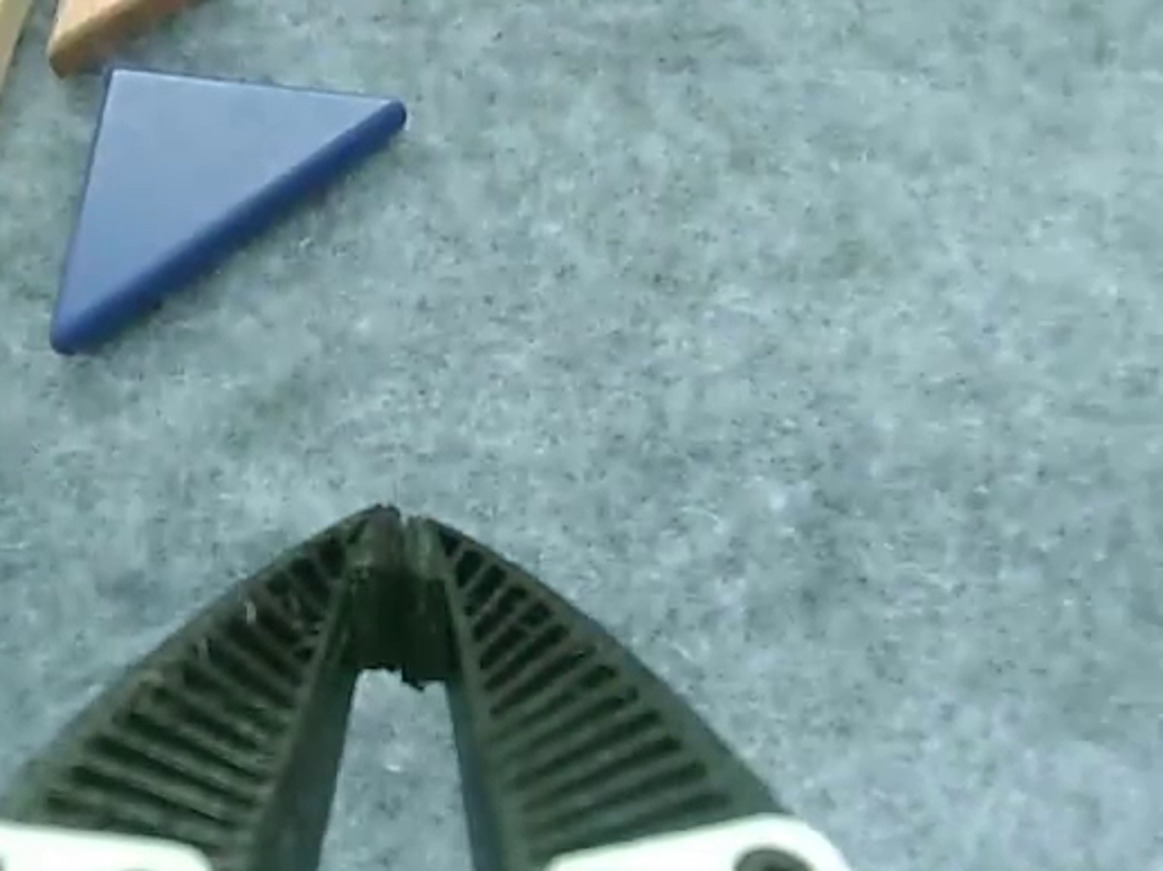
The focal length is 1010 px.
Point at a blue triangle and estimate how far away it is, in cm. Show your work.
Position in the image: (198, 160)
Edges: (116, 71), (241, 244)
Size in the image = √((241 - 116)² + (244 - 71)²) = 213 px
Actual size ≈ 3.5 cm
Depth = focal length · actual size / size in the image = 1010 · 3.5 / 213 = 16.6 cm
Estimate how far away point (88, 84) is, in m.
0.17
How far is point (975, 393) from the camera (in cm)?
15.9
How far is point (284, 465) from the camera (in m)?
0.15
